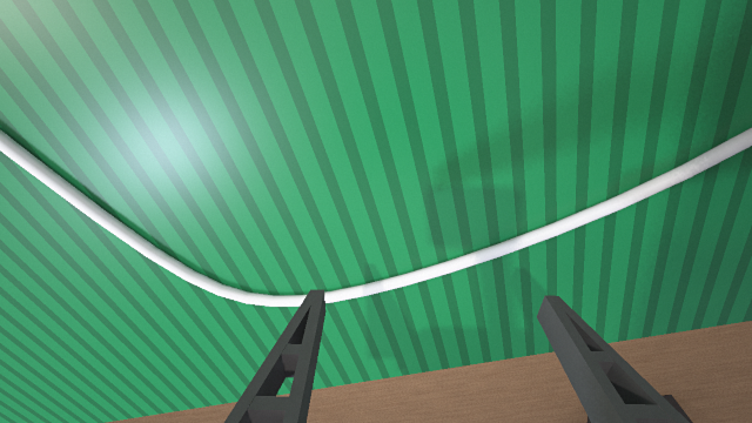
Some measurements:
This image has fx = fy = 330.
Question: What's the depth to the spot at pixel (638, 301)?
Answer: The z-distance from the camera to the spot at pixel (638, 301) is 6.5 in.

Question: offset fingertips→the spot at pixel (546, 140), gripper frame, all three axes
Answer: My fingers reach the spot at pixel (546, 140) once I move 1.8 in to the right, 1.3 in up and 2.0 in forward.

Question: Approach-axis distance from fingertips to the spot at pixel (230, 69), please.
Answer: Along the gripper's pointing direction, the spot at pixel (230, 69) lies ahead of the fingertips by 2.0 in.

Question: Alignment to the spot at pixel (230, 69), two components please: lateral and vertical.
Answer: You point straight at the spot at pixel (230, 69) after moving 2.6 in to the left and 2.3 in up.

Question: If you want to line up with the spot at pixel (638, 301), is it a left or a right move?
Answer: With the gripper as reference, the spot at pixel (638, 301) sits to the right.

